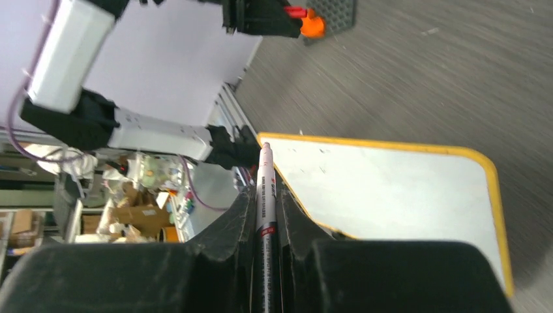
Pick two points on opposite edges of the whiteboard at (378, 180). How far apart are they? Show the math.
Actual size ≈ 29.4 cm
Opposite edges: (258, 136), (504, 227)
Apparent size = sqrt((504 - 258)^2 + (227 - 136)^2) = 262 px
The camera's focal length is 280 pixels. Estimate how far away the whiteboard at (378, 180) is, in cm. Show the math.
Distance from the camera = focal length * actual size / apparent size = 280 * 29.4 / 262 = 31.4 cm
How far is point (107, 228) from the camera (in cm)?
309.7
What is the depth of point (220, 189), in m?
0.868
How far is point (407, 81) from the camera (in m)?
0.432
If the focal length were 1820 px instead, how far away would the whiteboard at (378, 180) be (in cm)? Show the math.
Distance from the camera = focal length * actual size / apparent size = 1820 * 29.4 / 262 = 204.2 cm
